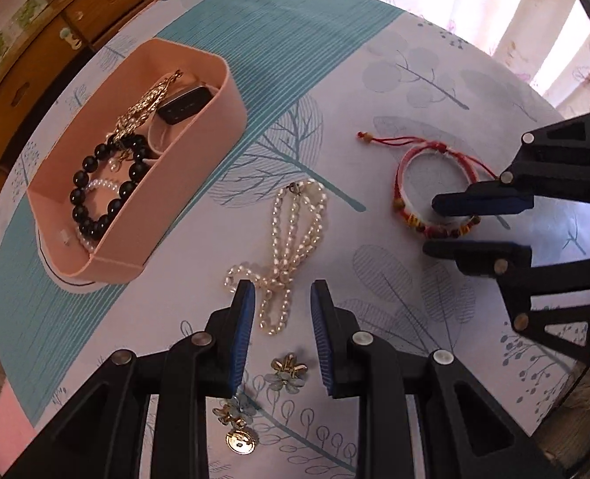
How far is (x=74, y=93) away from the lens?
235 mm

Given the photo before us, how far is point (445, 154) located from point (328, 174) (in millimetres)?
85

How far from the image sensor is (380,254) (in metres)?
0.154

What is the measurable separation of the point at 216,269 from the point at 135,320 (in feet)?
0.255

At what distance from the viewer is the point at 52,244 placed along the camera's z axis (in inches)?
5.25

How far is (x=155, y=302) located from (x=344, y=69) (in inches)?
8.94

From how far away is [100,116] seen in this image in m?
0.175

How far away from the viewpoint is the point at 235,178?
17.5 centimetres

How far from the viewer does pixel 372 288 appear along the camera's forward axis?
0.497 ft

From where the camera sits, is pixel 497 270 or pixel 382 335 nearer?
pixel 497 270

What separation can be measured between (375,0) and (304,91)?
0.556 ft

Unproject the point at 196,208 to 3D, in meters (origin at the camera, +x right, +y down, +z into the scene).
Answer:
(-0.067, -0.020, 0.175)

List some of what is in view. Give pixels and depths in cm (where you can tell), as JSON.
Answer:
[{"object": "tree-printed tablecloth", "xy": [401, 70], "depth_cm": 17.6}, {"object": "small gold round charm", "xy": [241, 443], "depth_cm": 14.0}, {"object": "black bead bracelet", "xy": [108, 184]}, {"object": "pink tray", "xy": [185, 184], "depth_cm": 16.2}, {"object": "pale flower earring", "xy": [286, 373], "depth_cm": 14.8}, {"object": "gold chain", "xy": [146, 107]}]

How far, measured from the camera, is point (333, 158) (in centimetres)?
16.9

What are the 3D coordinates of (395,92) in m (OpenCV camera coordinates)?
(0.078, -0.109, 0.173)

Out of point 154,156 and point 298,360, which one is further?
point 154,156

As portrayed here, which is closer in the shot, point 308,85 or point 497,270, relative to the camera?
point 497,270

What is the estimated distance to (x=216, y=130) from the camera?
15.4cm
